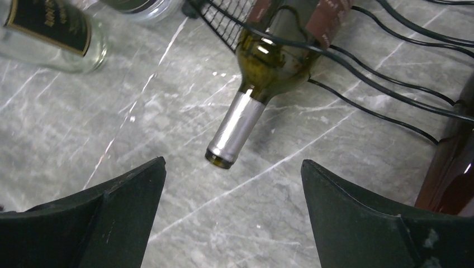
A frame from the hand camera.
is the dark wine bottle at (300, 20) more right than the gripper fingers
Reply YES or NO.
YES
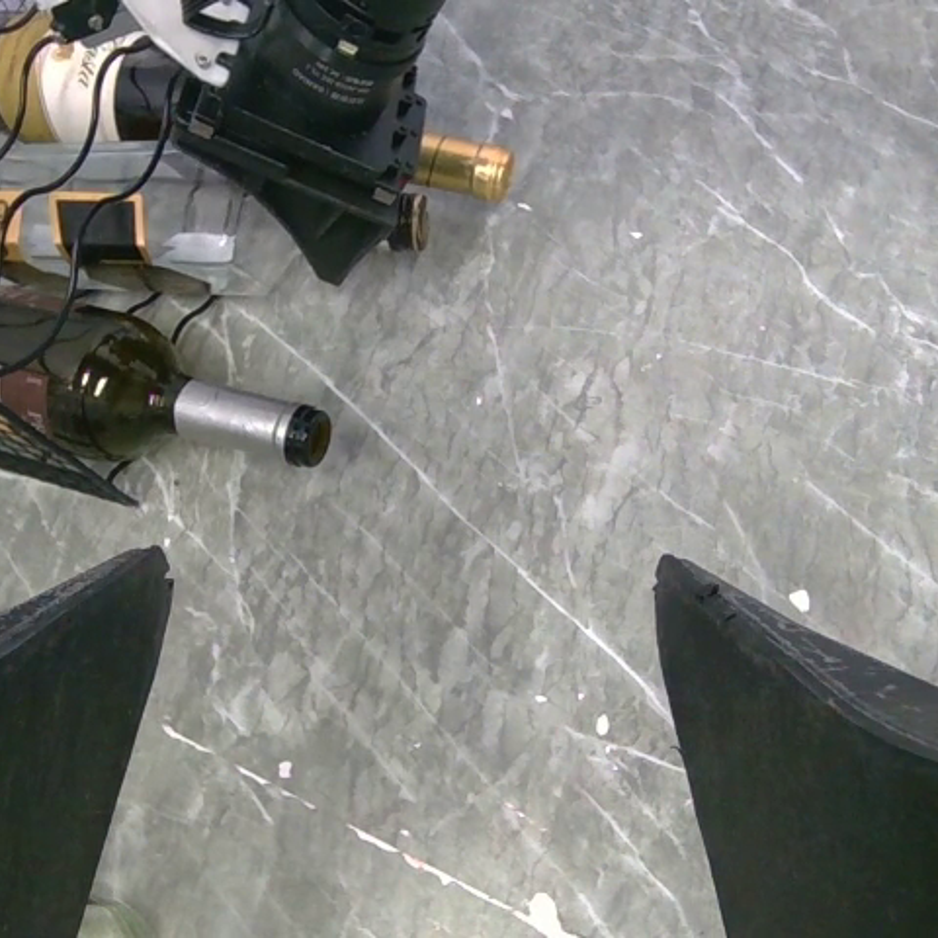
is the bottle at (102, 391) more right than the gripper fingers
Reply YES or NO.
NO
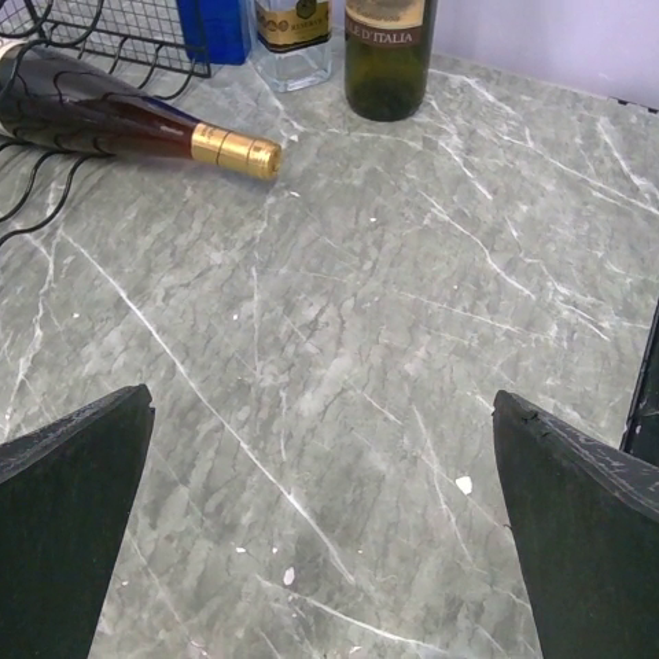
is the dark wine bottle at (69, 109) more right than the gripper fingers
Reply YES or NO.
NO
